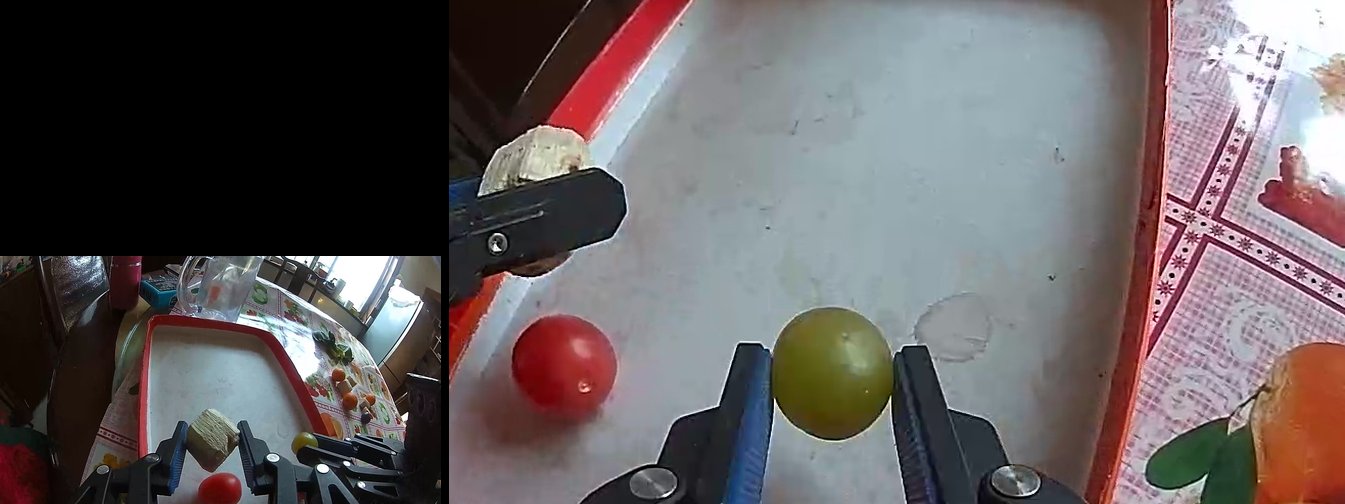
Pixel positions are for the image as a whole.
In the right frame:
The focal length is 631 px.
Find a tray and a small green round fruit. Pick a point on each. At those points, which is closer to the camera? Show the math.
Tray: at (913, 68), depth ≈ 22.5 cm
Small green round fruit: at (832, 373), depth ≈ 11.3 cm
Comparison: 11.3 < 22.5
Answer: small green round fruit
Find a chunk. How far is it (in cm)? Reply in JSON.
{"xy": [531, 148], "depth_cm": 15.6}
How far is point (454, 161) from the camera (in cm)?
108.4
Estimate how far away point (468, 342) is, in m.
0.197
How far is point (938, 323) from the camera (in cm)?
16.4
